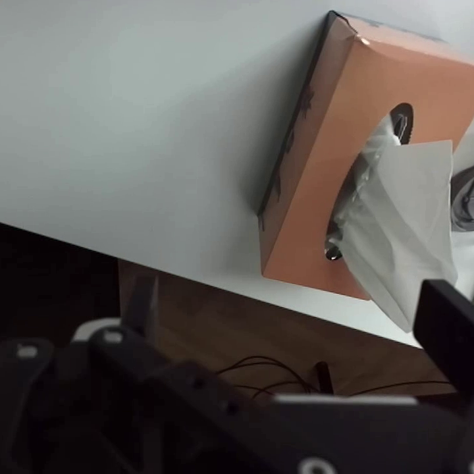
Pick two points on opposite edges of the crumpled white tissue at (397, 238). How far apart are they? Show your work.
Actual size ≈ 14.0 cm
Endpoints: (369, 296), (445, 140)
Size in pixels = √((445 - 369)² + (296 - 140)²) = 174 px
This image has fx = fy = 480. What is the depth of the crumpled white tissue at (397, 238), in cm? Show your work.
Distance = focal length × actual size / size in pixels = 480 × 14.0 / 174 = 38.6 cm
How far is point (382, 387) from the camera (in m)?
1.90
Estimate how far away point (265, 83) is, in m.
0.50
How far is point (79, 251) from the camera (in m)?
0.74
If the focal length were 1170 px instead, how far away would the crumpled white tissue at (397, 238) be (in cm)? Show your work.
Distance = focal length × actual size / size in pixels = 1170 × 14.0 / 174 = 94.1 cm
